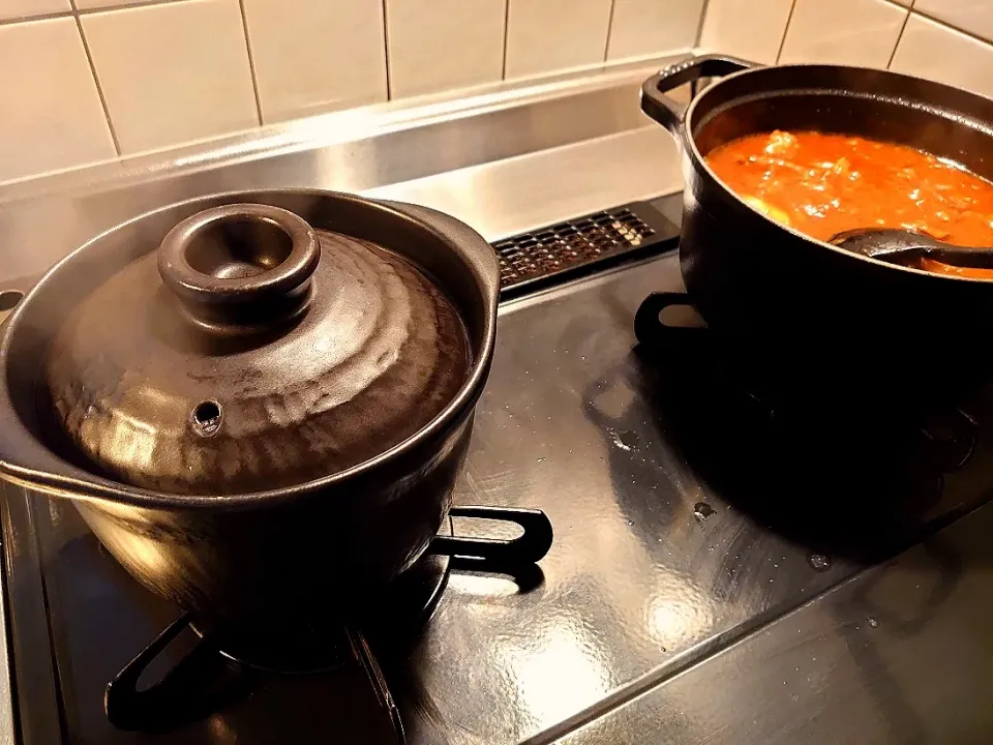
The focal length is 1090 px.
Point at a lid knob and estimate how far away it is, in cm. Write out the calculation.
Pixel: (241, 266)
Opposite edges: (158, 270), (320, 258)
Span in the image = √((320 - 158)² + (270 - 258)²) = 162 px
Actual span ≈ 6.3 cm
Distance from the camera = focal length · actual span / span in the image = 1090 · 6.3 / 162 = 42.4 cm
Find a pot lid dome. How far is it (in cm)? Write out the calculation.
Pixel: (250, 356)
Opposite edges: (42, 390), (461, 325)
Span in the image = √((461 - 42)² + (390 - 325)²) = 424 px
Actual span ≈ 16.7 cm
Distance from the camera = focal length · actual span / span in the image = 1090 · 16.7 / 424 = 42.9 cm
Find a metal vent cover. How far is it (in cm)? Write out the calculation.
Pixel: (576, 246)
Opposite edges: (500, 269), (665, 219)
Span in the image = √((665 - 500)² + (269 - 219)²) = 172 px
Actual span ≈ 12.0 cm
Distance from the camera = focal length · actual span / span in the image = 1090 · 12.0 / 172 = 76.0 cm
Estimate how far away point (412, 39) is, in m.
0.766
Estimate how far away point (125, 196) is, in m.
0.715
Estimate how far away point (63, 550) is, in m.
0.544
